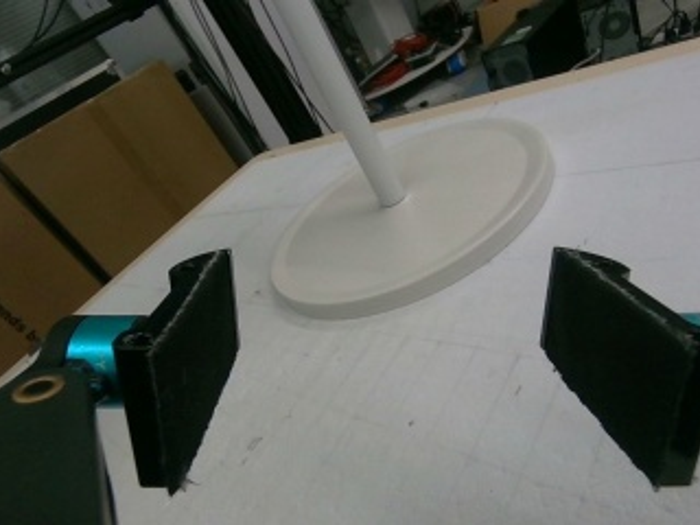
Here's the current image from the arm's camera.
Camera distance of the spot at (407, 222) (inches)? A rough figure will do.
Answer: 12 in.
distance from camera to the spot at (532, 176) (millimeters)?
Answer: 273 mm.
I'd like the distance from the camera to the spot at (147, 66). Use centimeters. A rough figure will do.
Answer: 191 cm.
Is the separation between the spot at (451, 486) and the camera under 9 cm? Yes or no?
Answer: No.
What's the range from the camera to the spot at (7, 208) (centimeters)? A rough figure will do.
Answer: 161 cm.
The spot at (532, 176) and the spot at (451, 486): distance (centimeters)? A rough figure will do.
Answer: 18 cm.
